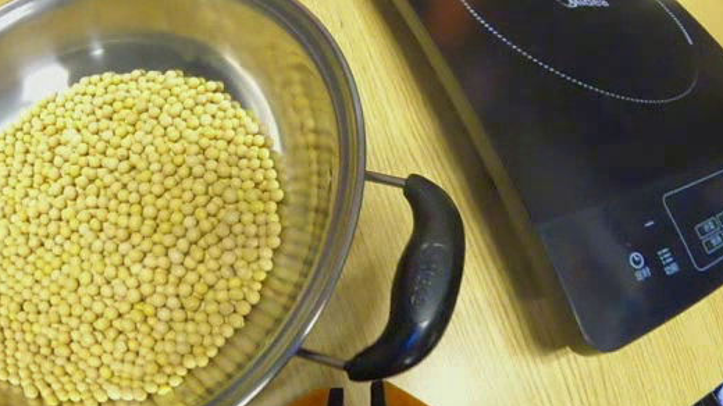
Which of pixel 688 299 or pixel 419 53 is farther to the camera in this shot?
pixel 419 53

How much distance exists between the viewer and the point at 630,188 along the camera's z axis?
0.588 feet

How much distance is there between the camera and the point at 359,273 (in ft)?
0.641

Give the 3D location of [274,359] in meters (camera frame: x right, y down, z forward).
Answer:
(-0.023, 0.048, 0.112)

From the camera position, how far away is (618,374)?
0.180 metres

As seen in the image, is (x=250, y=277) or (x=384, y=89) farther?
(x=384, y=89)

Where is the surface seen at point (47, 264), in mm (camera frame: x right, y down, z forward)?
(-146, 35, 168)

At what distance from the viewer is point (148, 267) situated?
0.569 feet

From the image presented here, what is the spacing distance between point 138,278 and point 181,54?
0.137m

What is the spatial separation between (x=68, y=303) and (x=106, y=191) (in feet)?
0.209

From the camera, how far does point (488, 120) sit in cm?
19.1

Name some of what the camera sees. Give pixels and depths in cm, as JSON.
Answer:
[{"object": "pale wood-grain counter", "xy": [478, 373], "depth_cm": 17.9}]

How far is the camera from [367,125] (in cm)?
23.5

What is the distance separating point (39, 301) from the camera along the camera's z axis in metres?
0.160

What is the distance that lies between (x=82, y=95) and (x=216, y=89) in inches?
3.27

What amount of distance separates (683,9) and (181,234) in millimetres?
401

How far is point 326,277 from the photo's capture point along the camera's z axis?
122 mm

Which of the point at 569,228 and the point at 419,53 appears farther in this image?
the point at 419,53
